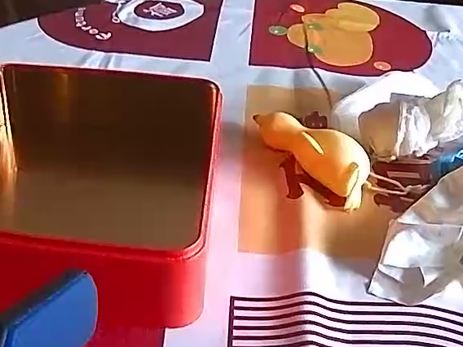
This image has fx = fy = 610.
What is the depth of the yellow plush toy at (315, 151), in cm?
45.8
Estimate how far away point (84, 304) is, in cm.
12.2
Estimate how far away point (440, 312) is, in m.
0.369
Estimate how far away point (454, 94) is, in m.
0.472
